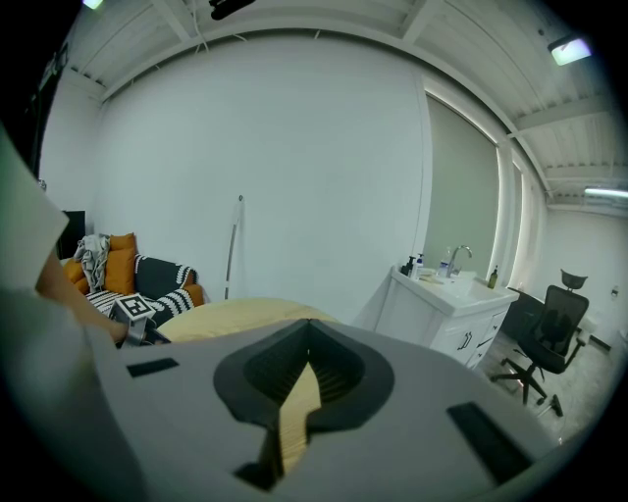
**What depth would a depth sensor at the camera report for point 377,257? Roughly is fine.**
0.88 meters

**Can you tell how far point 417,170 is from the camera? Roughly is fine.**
0.79 meters

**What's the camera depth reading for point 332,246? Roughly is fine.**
0.85 meters

